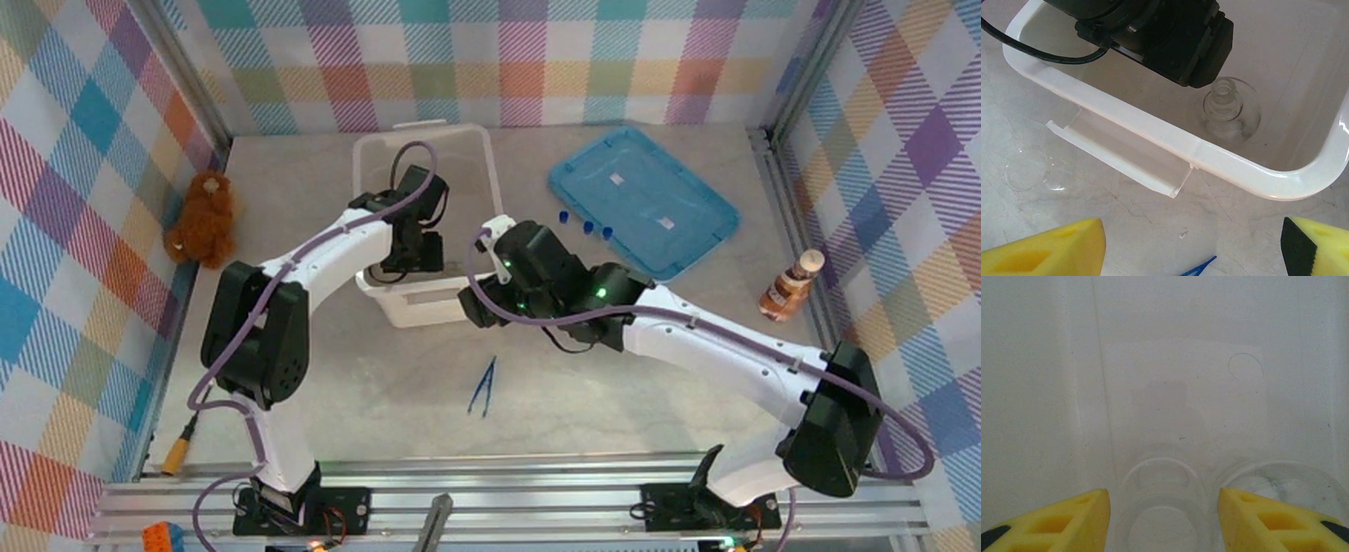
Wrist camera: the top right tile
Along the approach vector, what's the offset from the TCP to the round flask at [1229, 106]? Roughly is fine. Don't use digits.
seventeen centimetres
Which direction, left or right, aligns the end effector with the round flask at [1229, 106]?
right
